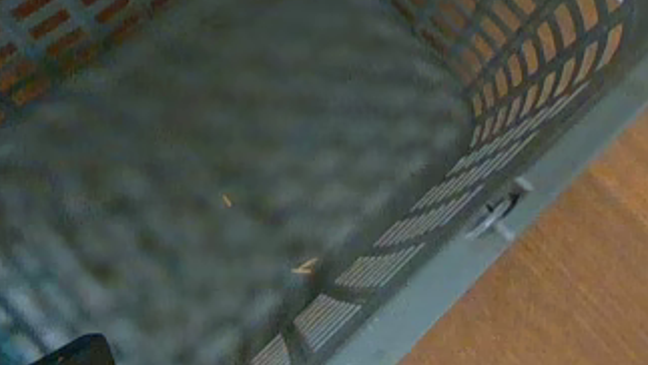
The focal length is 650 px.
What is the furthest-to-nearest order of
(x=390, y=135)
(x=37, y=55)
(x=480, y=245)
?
1. (x=390, y=135)
2. (x=37, y=55)
3. (x=480, y=245)

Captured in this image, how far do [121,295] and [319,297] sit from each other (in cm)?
13.1

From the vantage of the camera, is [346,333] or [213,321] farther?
[213,321]

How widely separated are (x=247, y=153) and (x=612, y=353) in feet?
1.063

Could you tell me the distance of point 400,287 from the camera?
0.229 m

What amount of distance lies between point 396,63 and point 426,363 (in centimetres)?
23.0

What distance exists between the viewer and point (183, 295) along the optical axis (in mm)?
469

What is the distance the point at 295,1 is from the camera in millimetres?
509

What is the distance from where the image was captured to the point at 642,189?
1.720ft

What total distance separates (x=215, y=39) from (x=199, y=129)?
2.76 inches

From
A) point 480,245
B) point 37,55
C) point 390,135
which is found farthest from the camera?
point 390,135

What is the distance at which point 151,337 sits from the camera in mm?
464

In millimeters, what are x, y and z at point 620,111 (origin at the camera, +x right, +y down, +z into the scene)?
(115, -27, 236)

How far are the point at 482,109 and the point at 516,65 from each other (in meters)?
0.061

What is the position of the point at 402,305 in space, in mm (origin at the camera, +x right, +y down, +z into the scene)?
(27, 42, 225)

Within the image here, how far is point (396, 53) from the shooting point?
50.3 centimetres

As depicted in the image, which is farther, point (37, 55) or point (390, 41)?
point (390, 41)

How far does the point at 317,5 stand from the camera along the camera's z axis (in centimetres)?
50.9

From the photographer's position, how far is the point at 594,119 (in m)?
0.235

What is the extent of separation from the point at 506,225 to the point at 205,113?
1.021ft

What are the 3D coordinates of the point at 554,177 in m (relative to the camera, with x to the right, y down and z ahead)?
(0.085, -0.002, 0.230)

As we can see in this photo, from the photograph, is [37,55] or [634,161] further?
[634,161]

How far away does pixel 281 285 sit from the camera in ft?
1.547
